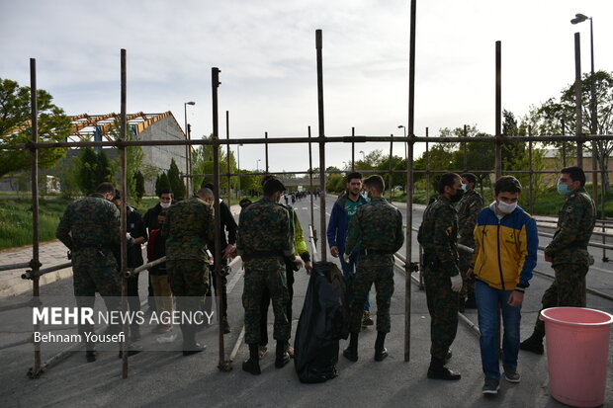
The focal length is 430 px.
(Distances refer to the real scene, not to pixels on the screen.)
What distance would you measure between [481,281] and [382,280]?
96 centimetres

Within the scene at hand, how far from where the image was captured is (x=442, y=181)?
398 centimetres

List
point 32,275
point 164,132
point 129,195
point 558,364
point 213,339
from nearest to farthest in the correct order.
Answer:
point 558,364
point 32,275
point 213,339
point 129,195
point 164,132

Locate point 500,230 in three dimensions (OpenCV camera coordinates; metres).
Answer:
(1.65, 0.23, 3.66)

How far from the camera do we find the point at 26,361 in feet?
14.7

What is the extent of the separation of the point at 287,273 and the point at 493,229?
2231 mm

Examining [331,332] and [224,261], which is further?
[224,261]

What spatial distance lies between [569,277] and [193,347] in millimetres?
3920

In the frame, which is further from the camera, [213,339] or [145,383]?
[213,339]

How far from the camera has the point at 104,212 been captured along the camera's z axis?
457cm

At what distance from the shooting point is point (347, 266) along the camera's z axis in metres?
5.42

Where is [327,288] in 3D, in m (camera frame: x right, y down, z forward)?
(0.20, 0.79, 3.99)

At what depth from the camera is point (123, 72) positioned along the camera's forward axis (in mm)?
4074

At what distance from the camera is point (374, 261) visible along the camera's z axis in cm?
432

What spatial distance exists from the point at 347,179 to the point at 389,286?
167 cm

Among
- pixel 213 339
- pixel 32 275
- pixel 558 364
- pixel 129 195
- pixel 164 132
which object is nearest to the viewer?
pixel 558 364

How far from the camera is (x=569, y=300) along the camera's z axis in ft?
13.9

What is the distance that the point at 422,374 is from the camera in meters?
3.99

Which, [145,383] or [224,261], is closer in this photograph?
[145,383]

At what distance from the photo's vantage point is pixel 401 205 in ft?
128

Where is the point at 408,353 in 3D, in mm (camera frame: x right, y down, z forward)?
(1019, 1487, 4293)

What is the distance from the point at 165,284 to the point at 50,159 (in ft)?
49.7

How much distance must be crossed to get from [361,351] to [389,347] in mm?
332
